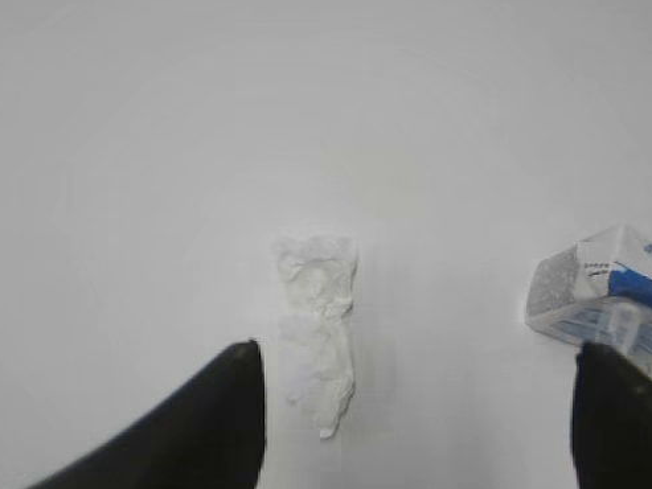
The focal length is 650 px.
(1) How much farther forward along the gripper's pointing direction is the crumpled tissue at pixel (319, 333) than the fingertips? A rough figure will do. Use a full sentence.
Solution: Along where the gripper points, the separation between its tips and the crumpled tissue at pixel (319, 333) is 196 millimetres.
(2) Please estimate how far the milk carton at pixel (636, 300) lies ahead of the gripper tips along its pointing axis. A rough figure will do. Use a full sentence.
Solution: For the fingertips to be even with the milk carton at pixel (636, 300), the arm must advance 144 millimetres.
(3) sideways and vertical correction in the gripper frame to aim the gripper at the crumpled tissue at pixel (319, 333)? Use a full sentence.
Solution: Aligning the claw with the crumpled tissue at pixel (319, 333) in the gripper's own frame takes 50 millimetres left and 102 millimetres down.
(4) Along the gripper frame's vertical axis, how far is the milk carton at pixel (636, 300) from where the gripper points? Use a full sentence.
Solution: The up/down move of the end effector in its own frame that lines it up with the milk carton at pixel (636, 300) is 55 millimetres down.
